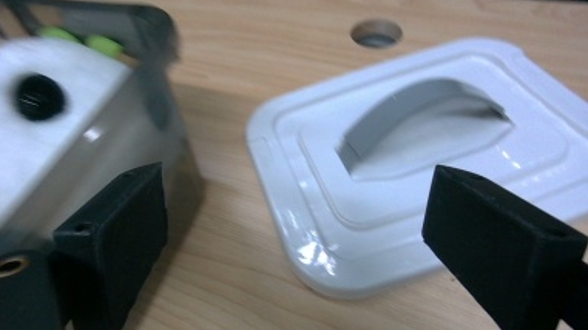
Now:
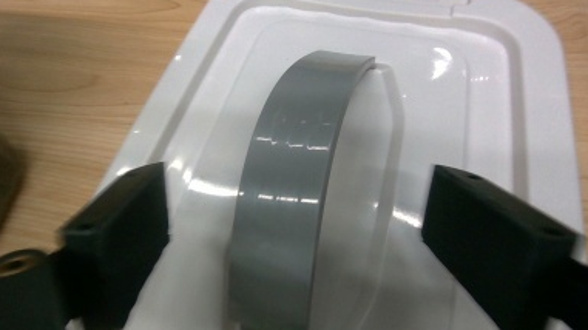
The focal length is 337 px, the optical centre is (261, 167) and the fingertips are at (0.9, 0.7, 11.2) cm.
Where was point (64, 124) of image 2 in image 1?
[227, 164]
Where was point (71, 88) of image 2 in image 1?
[229, 141]
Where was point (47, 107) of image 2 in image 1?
[217, 152]
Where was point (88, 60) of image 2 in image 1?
[238, 124]
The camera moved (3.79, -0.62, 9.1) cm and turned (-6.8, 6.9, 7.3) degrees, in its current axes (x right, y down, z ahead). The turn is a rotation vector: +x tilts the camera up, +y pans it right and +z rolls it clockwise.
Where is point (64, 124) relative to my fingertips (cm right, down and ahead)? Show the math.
Same point in image 1: (227, 164)
Lens distortion: small
With the camera's turn undone = (227, 164) rotated by (6.8, -6.9, -7.3) degrees = (182, 130)
Shift in x = 182 - 64 = 118 px
Pixels from centre = 182 - 261 = -79 px
Depth = (focal length · move right - pixels from centre · move ahead) / shift = (337 · 3.79 - (-79) · 9.1) / 118 = (1277.23 - (-718.9)) / 118 = 1996.13 / 118 = 16.9 cm
Right of the camera = (x - centre x) · depth / focal length = (64 - 261) · 16.9 / 337 = -9.9 cm
Down from the camera = (y - centre y) · depth / focal length = (124 - 167) · 16.9 / 337 = -2.2 cm
From the fingertips = (right, down, depth) - fingertips = (-9.9, -2.2, 16.9) - (0.9, 0.7, 11.2) = (-10.8, -2.9, 5.7) cm
Between the fingers? no
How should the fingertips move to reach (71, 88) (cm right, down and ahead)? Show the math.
Same point in image 1: (229, 141)
Lens distortion: small
With the camera's turn undone = (229, 141) rotated by (6.8, -6.9, -7.3) degrees = (181, 106)
Shift in x = 181 - 71 = 110 px
Pixels from centre = 181 - 261 = -80 px
Depth = (focal length · move right - pixels from centre · move ahead) / shift = (337 · 3.79 - (-80) · 9.1) / 110 = (1277.23 - (-728)) / 110 = 2005.23 / 110 = 18.2 cm
Right of the camera = (x - centre x) · depth / focal length = (71 - 261) · 18.2 / 337 = -10.3 cm
Down from the camera = (y - centre y) · depth / focal length = (88 - 167) · 18.2 / 337 = -4.3 cm
From the fingertips = (right, down, depth) - fingertips = (-10.3, -4.3, 18.2) - (0.9, 0.7, 11.2) = (-11.2, -5.0, 7.0) cm
Between the fingers? no
